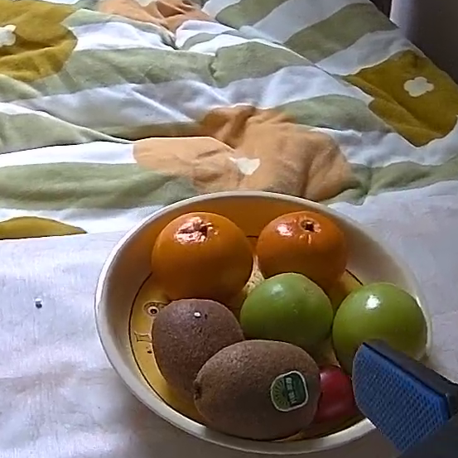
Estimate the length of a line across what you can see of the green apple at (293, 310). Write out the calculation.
Physical size ≈ 5.0 cm
Opposite edges: (244, 300), (332, 318)
Size in the image = √((332 - 244)² + (318 - 300)²) = 90 px
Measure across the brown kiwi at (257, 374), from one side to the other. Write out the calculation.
Physical size ≈ 4.8 cm
Opposite edges: (250, 438), (262, 339)
Size in the image = √((262 - 250)² + (438 - 339)²) = 100 px
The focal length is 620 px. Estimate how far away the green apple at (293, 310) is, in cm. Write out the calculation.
Depth = focal length · physical size / size in the image = 620 · 5.0 / 90 = 34.4 cm
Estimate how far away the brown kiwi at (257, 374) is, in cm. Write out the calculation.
Depth = focal length · physical size / size in the image = 620 · 4.8 / 100 = 29.8 cm
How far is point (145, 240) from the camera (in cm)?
39.9
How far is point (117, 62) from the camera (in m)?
0.909
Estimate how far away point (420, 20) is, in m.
1.356
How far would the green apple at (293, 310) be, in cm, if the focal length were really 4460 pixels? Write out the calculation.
Depth = focal length · physical size / size in the image = 4460 · 5.0 / 90 = 247.8 cm
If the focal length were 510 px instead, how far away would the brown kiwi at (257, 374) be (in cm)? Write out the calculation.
Depth = focal length · physical size / size in the image = 510 · 4.8 / 100 = 24.5 cm
